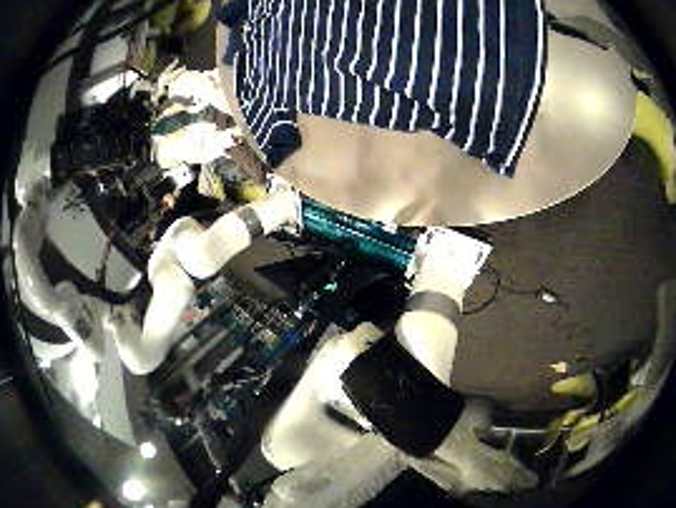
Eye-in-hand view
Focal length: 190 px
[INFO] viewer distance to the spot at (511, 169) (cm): 16.1
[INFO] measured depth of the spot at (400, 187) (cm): 27.3
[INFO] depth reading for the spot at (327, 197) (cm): 36.9
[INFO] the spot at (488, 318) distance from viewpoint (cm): 113.2
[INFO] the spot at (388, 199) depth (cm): 29.8
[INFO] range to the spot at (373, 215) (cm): 33.3
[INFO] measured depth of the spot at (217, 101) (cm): 58.0
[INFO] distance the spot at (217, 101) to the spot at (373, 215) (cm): 87.1
